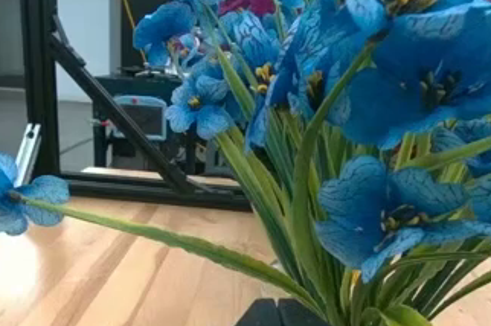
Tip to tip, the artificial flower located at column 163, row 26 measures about 3.1 centimetres.
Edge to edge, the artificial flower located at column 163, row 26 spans 2.1 centimetres.
